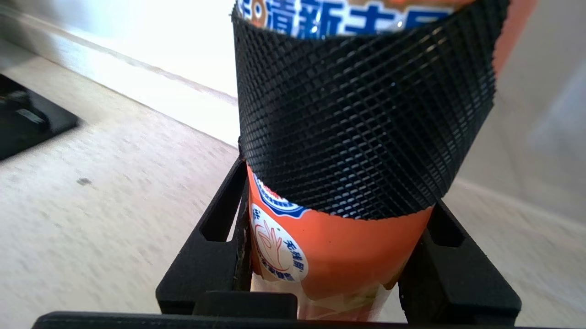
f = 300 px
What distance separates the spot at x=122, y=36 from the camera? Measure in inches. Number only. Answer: 12
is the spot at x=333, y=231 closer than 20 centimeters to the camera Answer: Yes
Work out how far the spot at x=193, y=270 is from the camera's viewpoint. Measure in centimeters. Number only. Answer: 8
